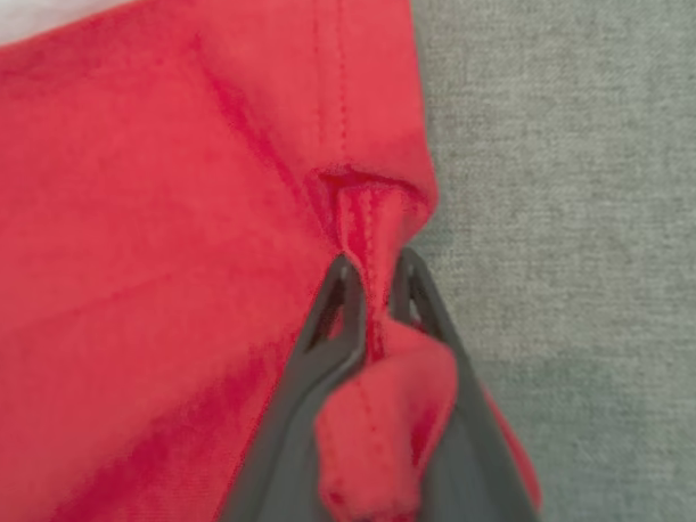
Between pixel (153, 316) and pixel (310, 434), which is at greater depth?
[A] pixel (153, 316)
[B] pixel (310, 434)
[A] pixel (153, 316)
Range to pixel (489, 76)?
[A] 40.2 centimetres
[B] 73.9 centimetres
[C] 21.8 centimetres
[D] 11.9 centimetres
[D] 11.9 centimetres
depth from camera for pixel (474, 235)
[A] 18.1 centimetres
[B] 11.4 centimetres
[B] 11.4 centimetres
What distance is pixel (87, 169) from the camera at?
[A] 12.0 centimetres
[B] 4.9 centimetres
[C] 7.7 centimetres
[A] 12.0 centimetres
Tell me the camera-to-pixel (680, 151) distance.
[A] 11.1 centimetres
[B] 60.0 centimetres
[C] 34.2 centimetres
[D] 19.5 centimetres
[A] 11.1 centimetres
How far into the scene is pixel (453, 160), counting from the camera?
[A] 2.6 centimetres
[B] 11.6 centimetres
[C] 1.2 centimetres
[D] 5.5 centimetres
[B] 11.6 centimetres
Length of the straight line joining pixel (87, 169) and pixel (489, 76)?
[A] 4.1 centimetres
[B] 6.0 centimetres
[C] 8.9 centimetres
[C] 8.9 centimetres
